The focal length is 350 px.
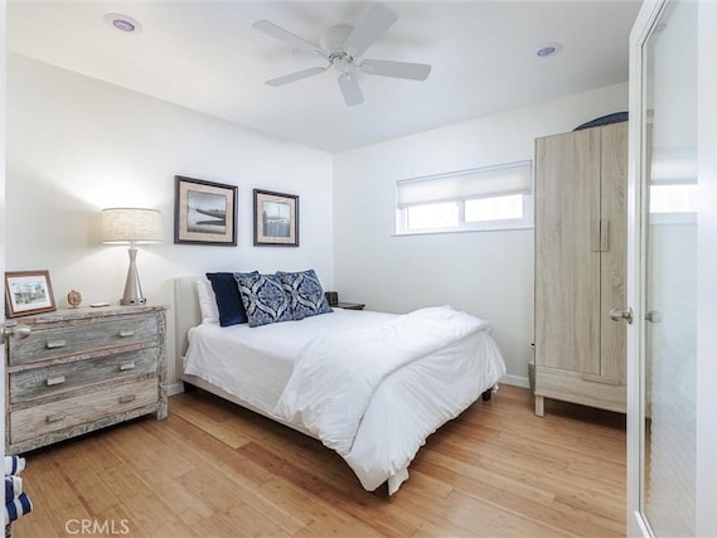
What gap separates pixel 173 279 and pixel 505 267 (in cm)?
297

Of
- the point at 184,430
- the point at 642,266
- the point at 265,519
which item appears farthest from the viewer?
the point at 184,430

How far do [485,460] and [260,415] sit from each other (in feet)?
5.23

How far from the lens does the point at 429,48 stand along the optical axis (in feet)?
7.51

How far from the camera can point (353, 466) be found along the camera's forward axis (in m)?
1.61

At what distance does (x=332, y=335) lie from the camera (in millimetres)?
2116

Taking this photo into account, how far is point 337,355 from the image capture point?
1885 mm

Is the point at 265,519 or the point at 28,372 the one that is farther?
the point at 28,372

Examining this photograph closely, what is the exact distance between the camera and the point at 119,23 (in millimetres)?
2050

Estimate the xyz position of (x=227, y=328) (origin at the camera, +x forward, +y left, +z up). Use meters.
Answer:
(2.85, 1.04, -0.47)

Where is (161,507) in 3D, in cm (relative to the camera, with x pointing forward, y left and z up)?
(166, 91, -110)

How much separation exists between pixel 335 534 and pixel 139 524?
2.81ft

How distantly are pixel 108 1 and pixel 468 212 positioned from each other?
306 cm

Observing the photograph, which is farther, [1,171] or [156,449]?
[156,449]

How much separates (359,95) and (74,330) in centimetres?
236

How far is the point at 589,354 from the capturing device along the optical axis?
2357 mm

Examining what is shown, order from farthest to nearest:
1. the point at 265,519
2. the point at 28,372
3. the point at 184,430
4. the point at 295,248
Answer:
the point at 295,248
the point at 184,430
the point at 28,372
the point at 265,519

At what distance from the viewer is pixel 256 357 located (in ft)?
7.73

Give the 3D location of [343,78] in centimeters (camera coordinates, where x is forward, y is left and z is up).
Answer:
(227, 9, 122)

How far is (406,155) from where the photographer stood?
3.93m

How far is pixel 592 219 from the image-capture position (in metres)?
2.35

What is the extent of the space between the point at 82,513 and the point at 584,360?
292 centimetres

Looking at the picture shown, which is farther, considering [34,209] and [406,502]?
[34,209]
